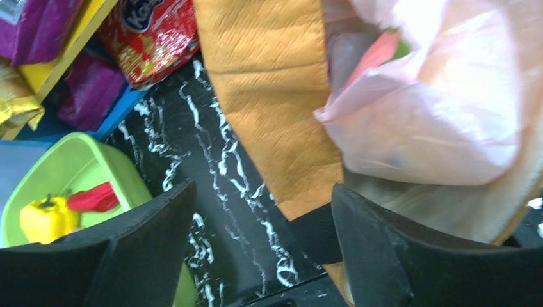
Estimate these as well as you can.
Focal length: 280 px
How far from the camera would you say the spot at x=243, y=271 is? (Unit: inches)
15.2 inches
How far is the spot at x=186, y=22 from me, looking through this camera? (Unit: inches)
14.9 inches
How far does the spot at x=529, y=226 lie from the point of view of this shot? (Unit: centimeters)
27.1 centimeters
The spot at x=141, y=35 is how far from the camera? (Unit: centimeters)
40.2 centimeters
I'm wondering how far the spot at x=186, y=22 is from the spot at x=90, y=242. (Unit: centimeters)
37.9 centimeters
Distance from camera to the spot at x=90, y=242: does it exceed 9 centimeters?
no
